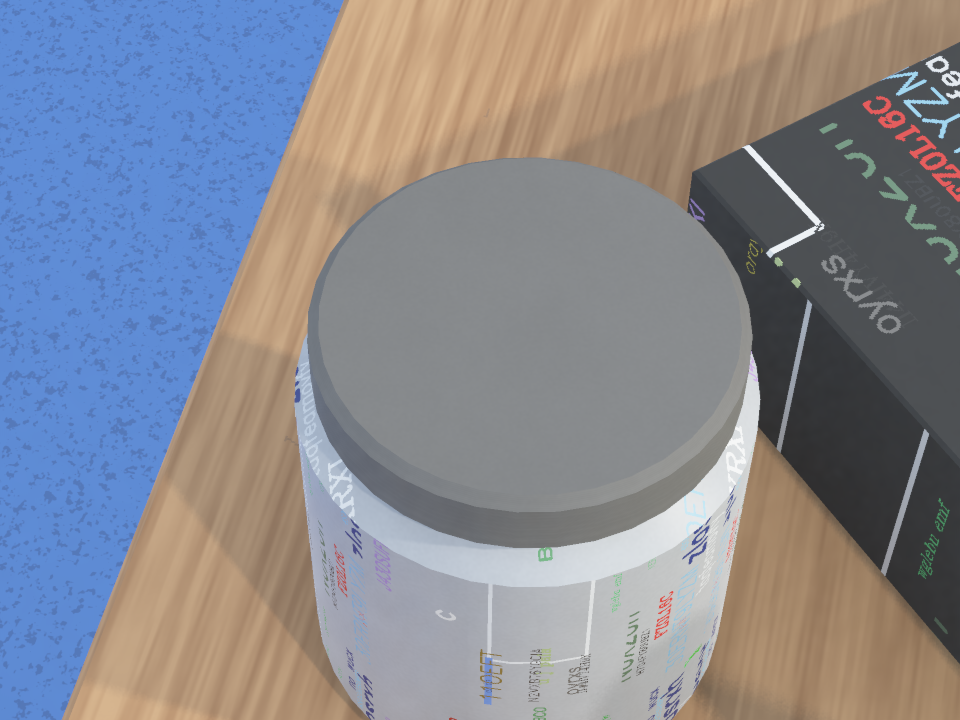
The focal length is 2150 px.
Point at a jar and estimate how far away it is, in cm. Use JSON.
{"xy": [524, 446], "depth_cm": 34.8}
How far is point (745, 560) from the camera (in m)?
0.451
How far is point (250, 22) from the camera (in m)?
1.657
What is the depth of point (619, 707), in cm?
39.9
